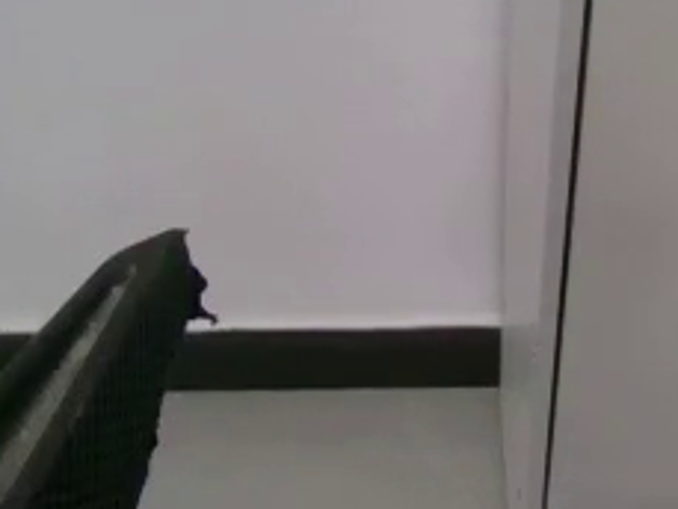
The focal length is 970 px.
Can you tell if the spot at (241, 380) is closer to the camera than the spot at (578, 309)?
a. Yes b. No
b. No
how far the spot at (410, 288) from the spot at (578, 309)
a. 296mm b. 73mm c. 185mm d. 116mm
a. 296mm
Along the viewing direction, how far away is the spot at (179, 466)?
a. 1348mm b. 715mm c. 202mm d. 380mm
b. 715mm
